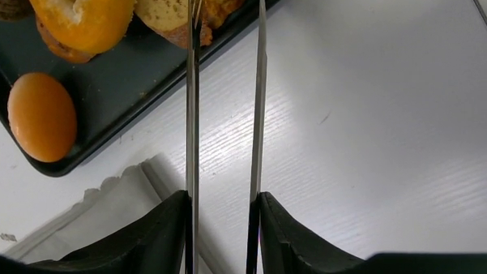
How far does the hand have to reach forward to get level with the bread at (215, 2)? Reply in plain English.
It's 151 mm.
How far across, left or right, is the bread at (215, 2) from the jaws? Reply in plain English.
Roughly 9 mm to the left for the bread at (215, 2).
